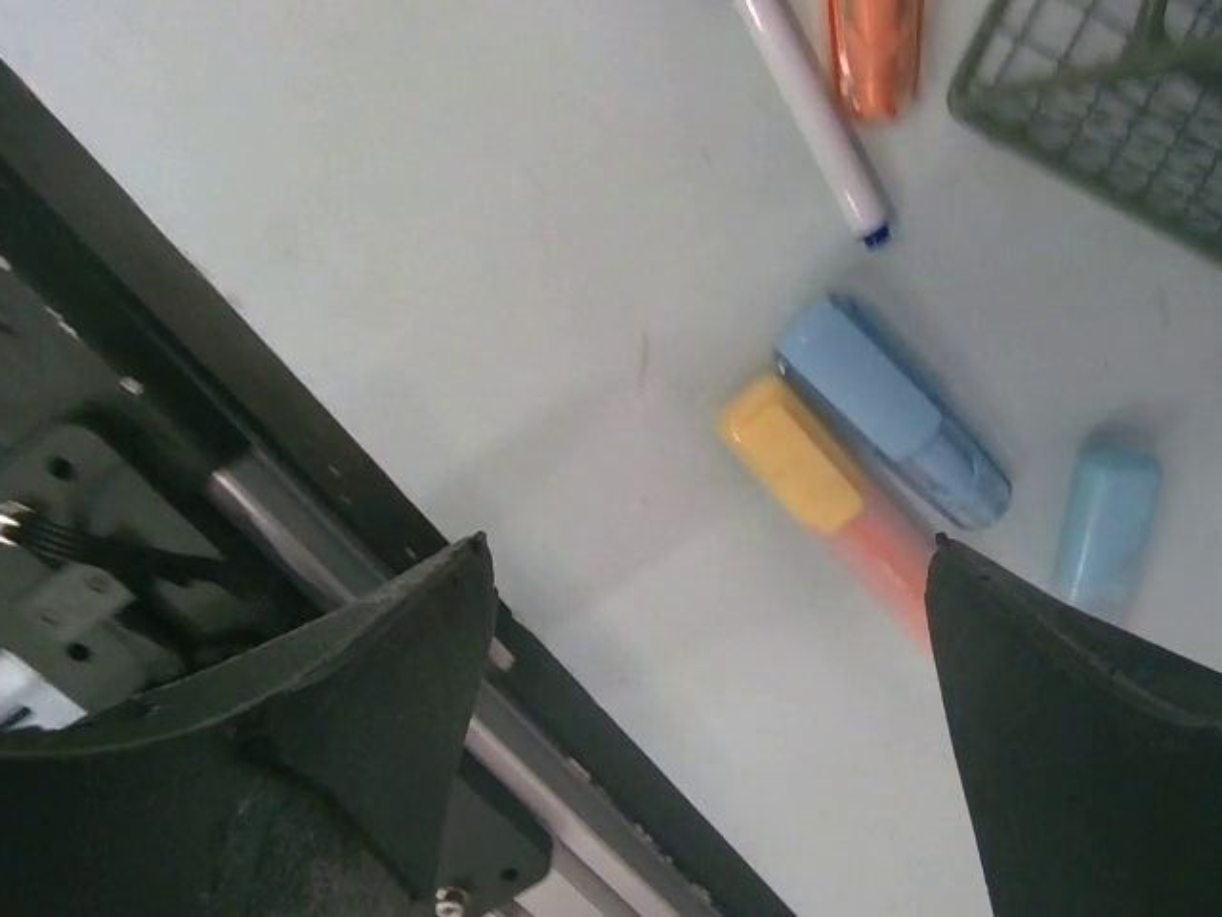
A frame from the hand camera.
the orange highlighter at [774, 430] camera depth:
22.3 cm
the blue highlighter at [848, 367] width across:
2.4 cm
